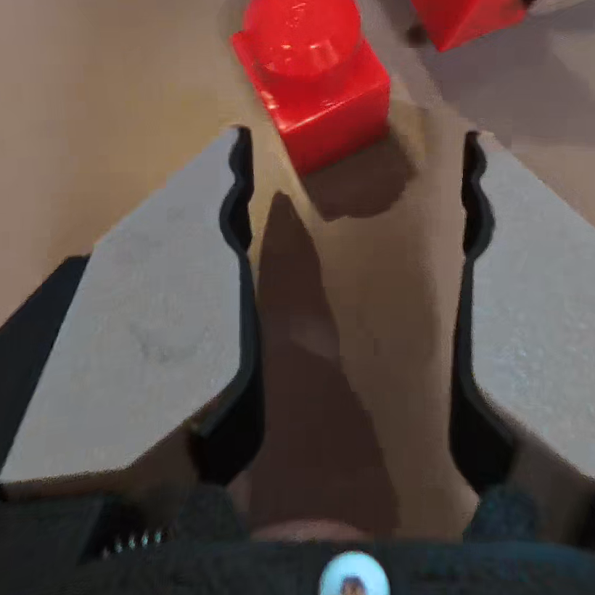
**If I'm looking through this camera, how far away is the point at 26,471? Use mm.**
71 millimetres

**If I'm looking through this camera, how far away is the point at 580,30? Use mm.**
168 millimetres

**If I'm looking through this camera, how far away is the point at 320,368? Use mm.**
170 millimetres

